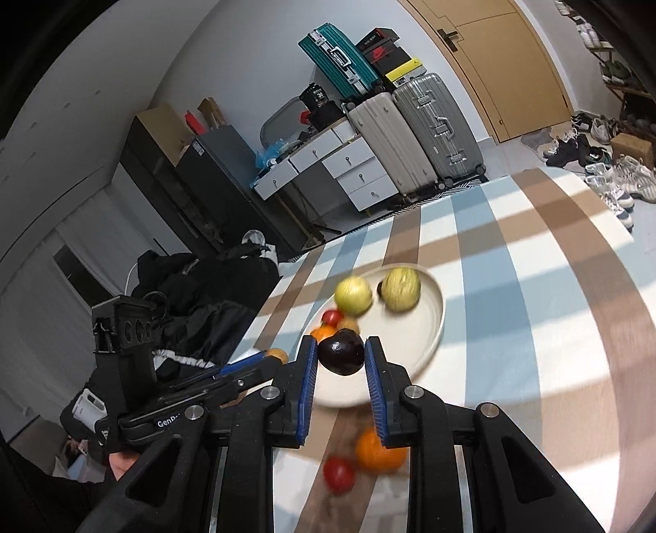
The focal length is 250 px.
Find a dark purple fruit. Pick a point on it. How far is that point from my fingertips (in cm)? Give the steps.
Where the fingertips would meet: pixel (342, 353), depth ≈ 12.9 cm
Dark purple fruit: pixel (341, 353), depth ≈ 11.4 cm
Ahead = object depth - fingertip depth = 11.4 - 12.9 = -1.5 cm
Right of the fingertips ≈ 0.0 cm
Down from the fingertips ≈ -0.4 cm
Total distance = sqrt(ahead^2 + right^2 + down^2) = sqrt((-1.5)^2 + 0.0^2 + (-0.4)^2) = 1.6 cm
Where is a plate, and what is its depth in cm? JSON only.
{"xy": [431, 324], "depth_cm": 25.2}
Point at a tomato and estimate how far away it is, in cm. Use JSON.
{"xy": [338, 474], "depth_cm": 16.3}
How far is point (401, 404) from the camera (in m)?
0.07
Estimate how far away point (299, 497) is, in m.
0.18
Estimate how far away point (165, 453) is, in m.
0.04
